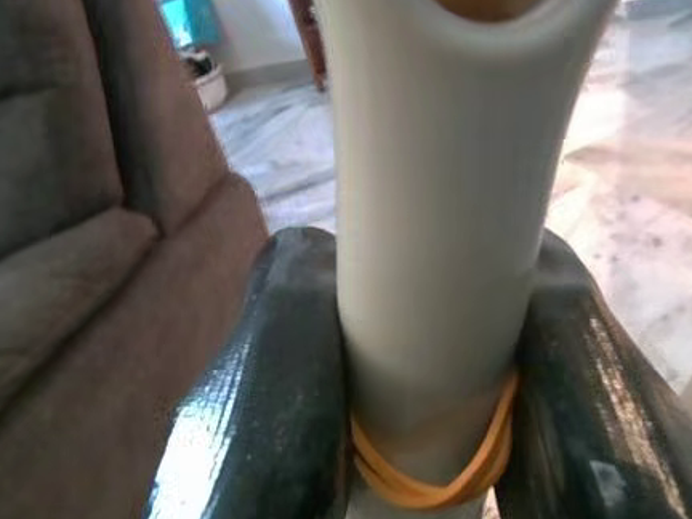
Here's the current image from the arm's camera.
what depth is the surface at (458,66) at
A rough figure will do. 0.08 meters
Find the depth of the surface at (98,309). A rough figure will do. 0.82 meters
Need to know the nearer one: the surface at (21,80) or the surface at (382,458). The surface at (382,458)
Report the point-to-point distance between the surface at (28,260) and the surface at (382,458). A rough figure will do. 0.84 meters
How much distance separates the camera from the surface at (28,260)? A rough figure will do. 0.81 meters
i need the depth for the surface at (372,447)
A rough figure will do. 0.07 meters
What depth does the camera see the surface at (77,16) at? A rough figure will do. 0.83 meters
